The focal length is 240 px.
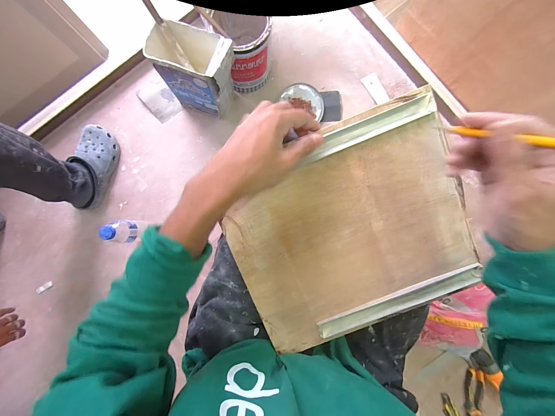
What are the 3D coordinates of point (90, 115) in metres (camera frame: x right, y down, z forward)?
(-0.568, -0.281, 0.746)

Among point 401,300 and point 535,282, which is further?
point 401,300

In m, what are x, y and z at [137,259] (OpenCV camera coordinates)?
(-0.135, 0.050, 0.238)

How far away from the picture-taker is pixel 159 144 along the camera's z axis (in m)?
0.749

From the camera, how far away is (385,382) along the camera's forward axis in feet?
1.251

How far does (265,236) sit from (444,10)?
2.364 feet

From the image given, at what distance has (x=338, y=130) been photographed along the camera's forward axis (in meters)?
0.312

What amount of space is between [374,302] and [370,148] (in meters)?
0.216

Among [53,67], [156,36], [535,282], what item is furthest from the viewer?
[53,67]

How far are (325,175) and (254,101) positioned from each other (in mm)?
539

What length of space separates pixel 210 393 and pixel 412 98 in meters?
0.412

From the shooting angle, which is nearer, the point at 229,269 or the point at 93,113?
the point at 229,269

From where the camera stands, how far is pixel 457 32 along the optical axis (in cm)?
61.0

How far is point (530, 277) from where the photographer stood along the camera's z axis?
0.225 metres

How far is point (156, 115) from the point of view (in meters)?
0.751

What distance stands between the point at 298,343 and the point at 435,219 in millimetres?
259

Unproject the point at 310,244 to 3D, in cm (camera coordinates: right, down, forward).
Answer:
(4.6, 5.1, 33.7)

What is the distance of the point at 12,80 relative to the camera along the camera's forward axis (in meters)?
0.805

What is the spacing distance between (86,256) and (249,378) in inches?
28.50

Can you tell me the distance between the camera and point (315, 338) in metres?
0.351

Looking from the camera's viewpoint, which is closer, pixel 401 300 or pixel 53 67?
pixel 401 300

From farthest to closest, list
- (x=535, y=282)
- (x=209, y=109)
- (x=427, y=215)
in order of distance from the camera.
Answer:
(x=209, y=109) → (x=427, y=215) → (x=535, y=282)

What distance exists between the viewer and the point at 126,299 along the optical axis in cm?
23.6
